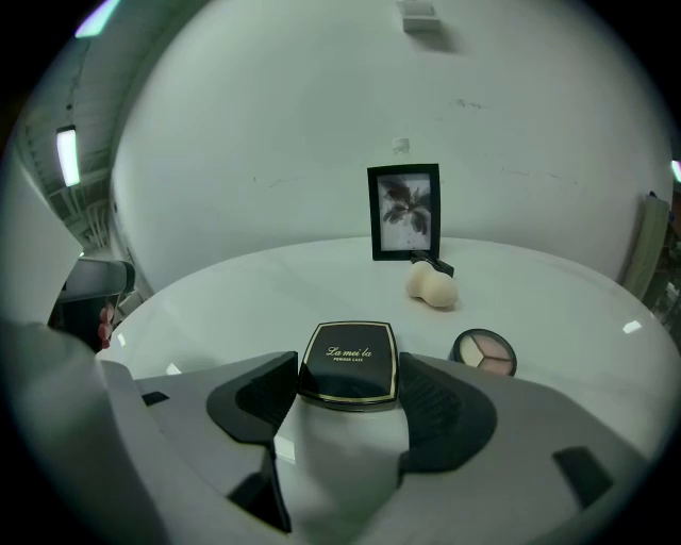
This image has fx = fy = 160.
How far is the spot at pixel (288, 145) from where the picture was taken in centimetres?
35
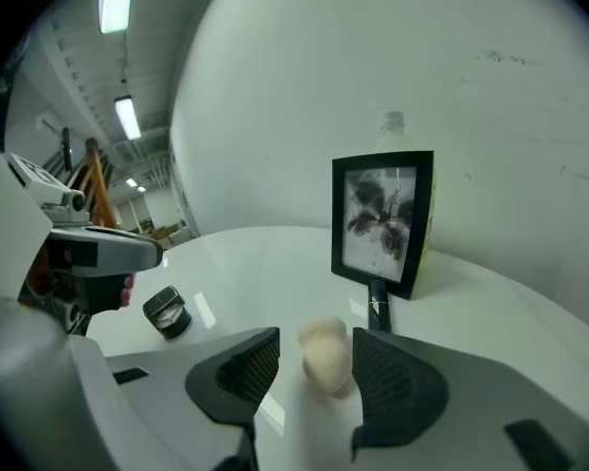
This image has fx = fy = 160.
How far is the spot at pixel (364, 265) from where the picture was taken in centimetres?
19
